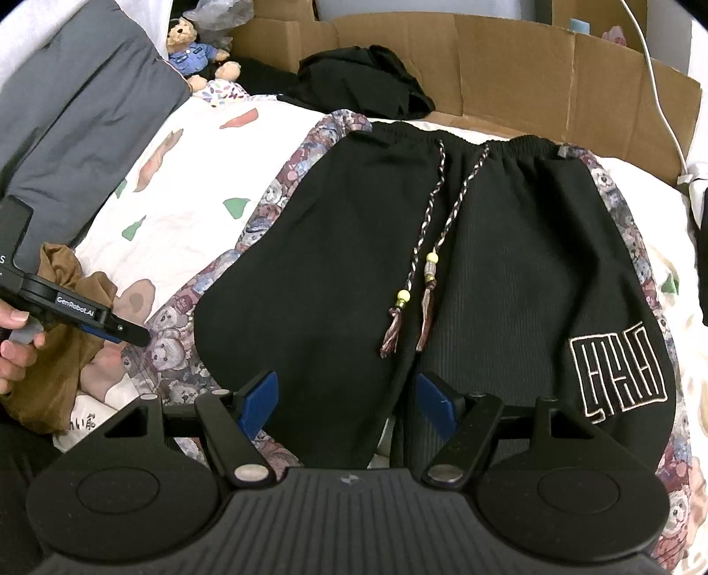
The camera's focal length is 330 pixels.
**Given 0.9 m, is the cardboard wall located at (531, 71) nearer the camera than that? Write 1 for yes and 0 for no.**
1

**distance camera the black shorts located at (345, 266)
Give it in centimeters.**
31.6 cm

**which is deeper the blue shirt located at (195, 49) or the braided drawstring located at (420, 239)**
the blue shirt

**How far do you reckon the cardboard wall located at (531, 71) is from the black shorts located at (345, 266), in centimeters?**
46.4 cm

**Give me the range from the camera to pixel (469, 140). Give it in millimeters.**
439 mm

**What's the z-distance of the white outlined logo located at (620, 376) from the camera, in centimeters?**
18.8 cm

